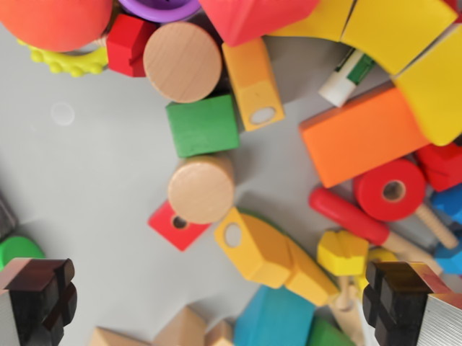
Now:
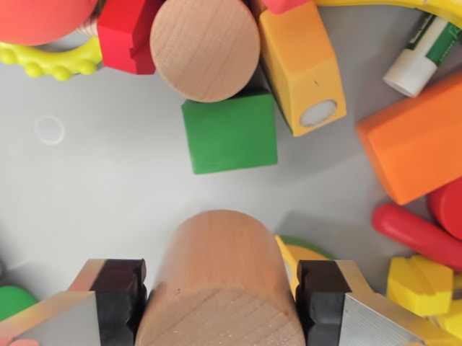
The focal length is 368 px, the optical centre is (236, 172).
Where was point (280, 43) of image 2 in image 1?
[234, 65]
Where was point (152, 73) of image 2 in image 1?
[144, 76]
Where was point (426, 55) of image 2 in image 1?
[348, 77]
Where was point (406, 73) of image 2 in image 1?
[332, 89]
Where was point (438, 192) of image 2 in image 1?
[357, 180]
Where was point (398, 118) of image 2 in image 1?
[326, 123]
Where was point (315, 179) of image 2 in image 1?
[267, 166]
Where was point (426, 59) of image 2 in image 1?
[347, 80]
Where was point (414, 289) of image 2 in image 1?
[335, 252]
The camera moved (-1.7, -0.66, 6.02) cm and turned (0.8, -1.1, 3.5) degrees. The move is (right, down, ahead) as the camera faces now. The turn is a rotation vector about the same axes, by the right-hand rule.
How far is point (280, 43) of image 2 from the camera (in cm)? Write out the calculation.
Same point in image 1: (234, 65)
Lens distortion: small
Corrected for the turn = (234, 65) rotated by (-0.8, 1.1, -3.5) degrees = (235, 71)
Shift in x = 235 − 280 = -45 px
Pixels from centre = 235 − 236 = -1 px
Depth = (focal length × move right − pixels from centre × move ahead) / shift = (368 × (-1.7) − (-1) × 6.02) / (-45) = (-625.6 − (-6.02)) / (-45) = -619.58 / (-45) = 13.8 cm
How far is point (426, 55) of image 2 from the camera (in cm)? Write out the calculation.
Same point in image 1: (348, 77)
Lens distortion: small
Corrected for the turn = (348, 77) rotated by (-0.8, 1.1, -3.5) degrees = (349, 75)
Shift in x = 349 − 426 = -77 px
Pixels from centre = 349 − 236 = 113 px
Depth = (focal length × move right − pixels from centre × move ahead) / shift = (368 × (-1.7) − 113 × 6.02) / (-77) = (-625.6 − 680.26) / (-77) = -1305.86 / (-77) = 17.0 cm
